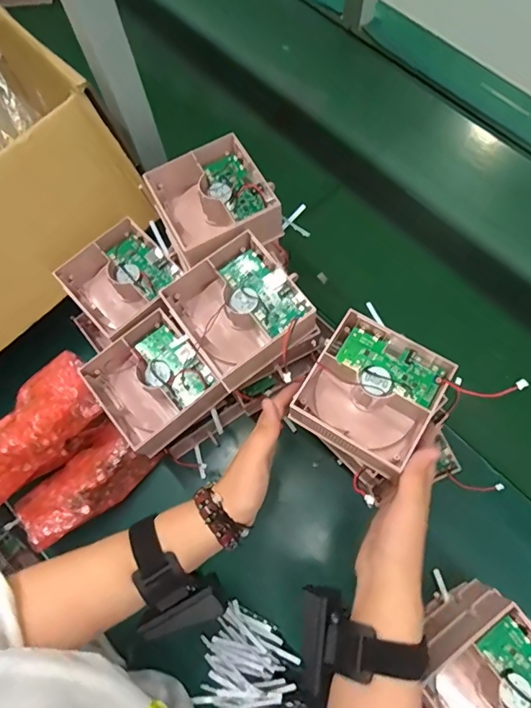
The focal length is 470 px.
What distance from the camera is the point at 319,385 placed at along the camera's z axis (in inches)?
16.45

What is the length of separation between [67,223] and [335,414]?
1.141ft

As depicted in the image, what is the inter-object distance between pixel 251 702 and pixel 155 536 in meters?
0.236

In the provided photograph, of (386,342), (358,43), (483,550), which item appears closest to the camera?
(386,342)

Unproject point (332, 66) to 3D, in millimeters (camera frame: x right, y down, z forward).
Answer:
(111, -475, 770)

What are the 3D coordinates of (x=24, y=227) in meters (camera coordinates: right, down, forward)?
(-0.241, -0.126, 0.467)

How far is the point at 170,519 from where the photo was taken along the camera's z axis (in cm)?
37.1

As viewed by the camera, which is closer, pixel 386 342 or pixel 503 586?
pixel 386 342

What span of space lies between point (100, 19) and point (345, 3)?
1.438 ft

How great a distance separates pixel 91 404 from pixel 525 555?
20.21 inches

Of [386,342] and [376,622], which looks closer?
[376,622]

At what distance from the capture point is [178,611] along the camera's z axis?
0.373 meters

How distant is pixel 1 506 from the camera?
501mm

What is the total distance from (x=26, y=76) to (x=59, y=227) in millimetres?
283

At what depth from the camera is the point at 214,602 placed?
0.378 meters

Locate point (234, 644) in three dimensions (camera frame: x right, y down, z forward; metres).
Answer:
(-0.033, 0.306, 0.490)

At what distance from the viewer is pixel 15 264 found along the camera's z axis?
47.8cm

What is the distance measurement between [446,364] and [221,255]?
0.709 ft

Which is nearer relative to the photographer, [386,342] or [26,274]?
[386,342]

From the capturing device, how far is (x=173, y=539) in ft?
1.184

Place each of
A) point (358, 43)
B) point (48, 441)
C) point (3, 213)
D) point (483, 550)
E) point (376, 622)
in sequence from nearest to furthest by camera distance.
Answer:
point (376, 622), point (3, 213), point (48, 441), point (483, 550), point (358, 43)

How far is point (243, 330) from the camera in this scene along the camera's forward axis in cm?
43.6

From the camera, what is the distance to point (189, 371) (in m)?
0.450
